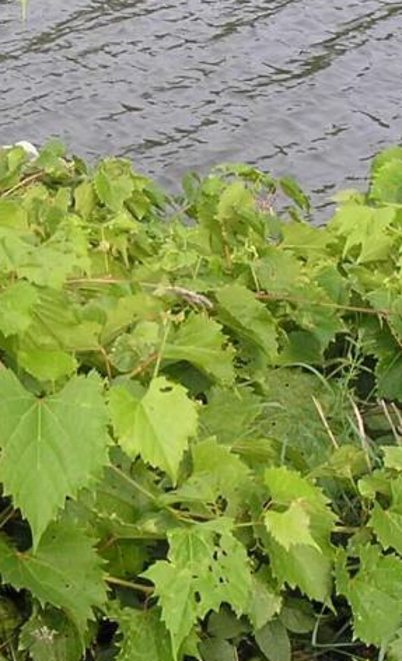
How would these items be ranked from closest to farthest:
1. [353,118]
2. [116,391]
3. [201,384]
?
1. [116,391]
2. [201,384]
3. [353,118]

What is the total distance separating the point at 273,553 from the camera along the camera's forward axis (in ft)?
9.38

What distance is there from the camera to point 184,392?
2640 mm

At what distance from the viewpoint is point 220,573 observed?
2697 millimetres

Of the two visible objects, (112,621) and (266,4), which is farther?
(266,4)

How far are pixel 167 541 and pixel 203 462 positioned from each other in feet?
0.63

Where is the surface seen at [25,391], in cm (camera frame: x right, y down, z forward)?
(-35, 12, 253)

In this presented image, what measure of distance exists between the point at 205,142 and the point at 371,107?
1.36 meters

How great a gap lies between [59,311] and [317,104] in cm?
729

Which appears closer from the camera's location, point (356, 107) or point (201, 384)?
point (201, 384)

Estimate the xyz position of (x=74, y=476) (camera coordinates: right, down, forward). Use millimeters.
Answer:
(-237, 275, 2394)

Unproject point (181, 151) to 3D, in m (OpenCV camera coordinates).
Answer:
(-0.14, -1.29, 9.20)

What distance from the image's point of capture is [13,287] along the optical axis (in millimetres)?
2574

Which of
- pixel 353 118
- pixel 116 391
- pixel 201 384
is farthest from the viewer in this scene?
pixel 353 118

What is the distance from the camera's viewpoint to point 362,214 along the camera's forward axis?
383 cm

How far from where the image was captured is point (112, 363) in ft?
9.45

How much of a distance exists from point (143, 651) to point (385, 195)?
226 cm

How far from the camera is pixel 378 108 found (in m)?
9.71

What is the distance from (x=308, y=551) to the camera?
2.92m

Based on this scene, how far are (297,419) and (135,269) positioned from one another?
1.94 feet

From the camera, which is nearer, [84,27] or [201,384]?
[201,384]

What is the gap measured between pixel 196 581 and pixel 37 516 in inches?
18.4

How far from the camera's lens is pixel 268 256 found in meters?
3.67
